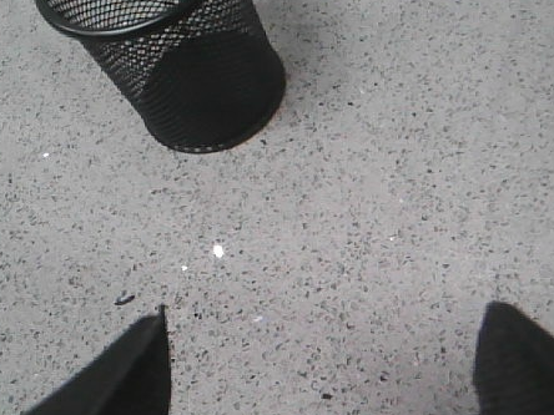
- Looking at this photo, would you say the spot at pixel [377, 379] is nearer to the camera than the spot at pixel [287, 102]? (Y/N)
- Y
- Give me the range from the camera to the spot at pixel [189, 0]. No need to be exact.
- 233 mm
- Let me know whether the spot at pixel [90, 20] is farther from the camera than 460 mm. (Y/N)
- N
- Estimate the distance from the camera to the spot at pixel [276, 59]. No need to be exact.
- 323 mm
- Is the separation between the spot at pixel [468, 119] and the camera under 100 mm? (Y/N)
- N
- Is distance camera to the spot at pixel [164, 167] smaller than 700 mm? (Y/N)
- Y
